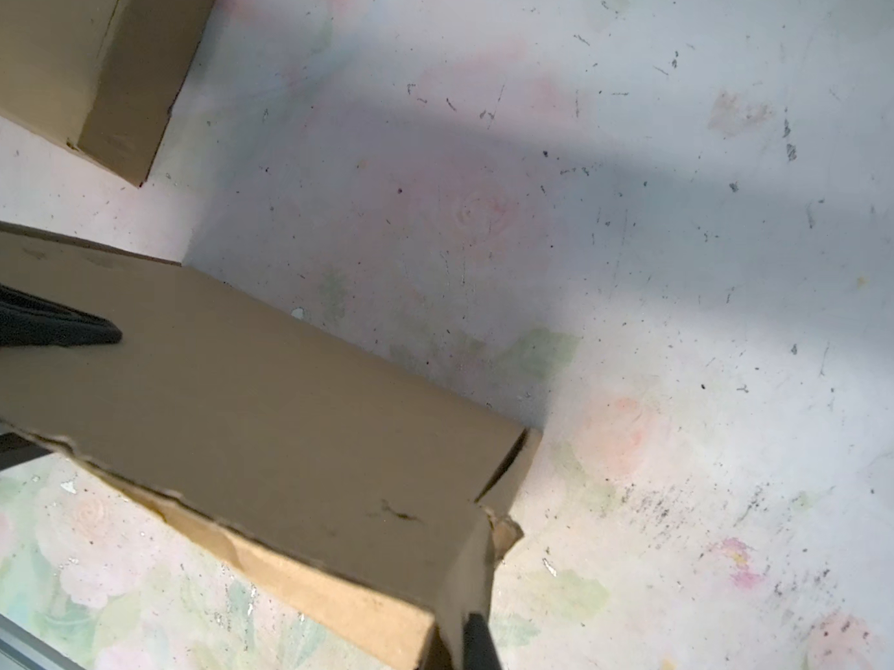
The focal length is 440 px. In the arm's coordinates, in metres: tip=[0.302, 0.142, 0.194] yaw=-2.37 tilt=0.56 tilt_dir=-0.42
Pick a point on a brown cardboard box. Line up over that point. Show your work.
Brown cardboard box: at (70, 57)
Where the gripper would land: (518, 487)
Offset right in the image ≈ -0.280 m
Offset up in the image ≈ 0.261 m
Image right, in the arm's axes = (cos(yaw), sin(yaw)) = (cos(-2.37), sin(-2.37)) = (-0.717, -0.697)
Image up, in the arm's axes = (-sin(yaw), cos(yaw)) = (0.697, -0.717)
Move = offset right × image right + offset up × image up = -0.280 × (-0.717, -0.697) + 0.261 × (0.697, -0.717) = (0.383, 0.008) m
Target = tip + move = (0.302, 0.142) + (0.383, 0.008) = (0.685, 0.150) m
Distance to move = √(0.383² + 0.008²) = 0.383 m
Lined up already (within 0.02 m)? 0.383 ≥ 0.02, so no
